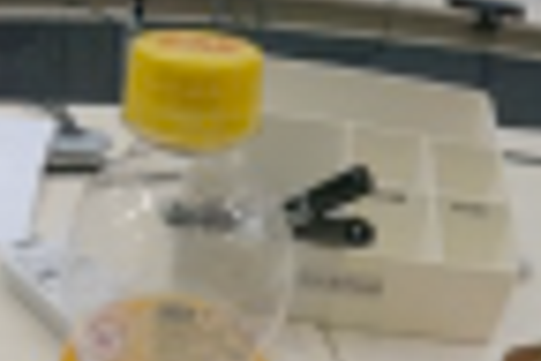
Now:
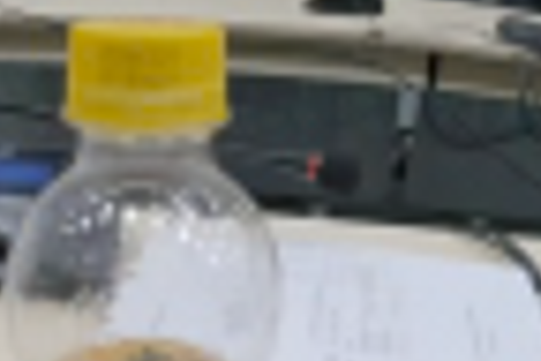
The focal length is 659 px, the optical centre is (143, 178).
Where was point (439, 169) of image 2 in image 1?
hidden
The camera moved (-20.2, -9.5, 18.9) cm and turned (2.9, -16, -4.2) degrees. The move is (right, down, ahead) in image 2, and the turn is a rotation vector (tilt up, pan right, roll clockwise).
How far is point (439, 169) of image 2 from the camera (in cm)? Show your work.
Match in image 1: hidden, so can't triangulate
Depth by eye ≈ 179.2 cm
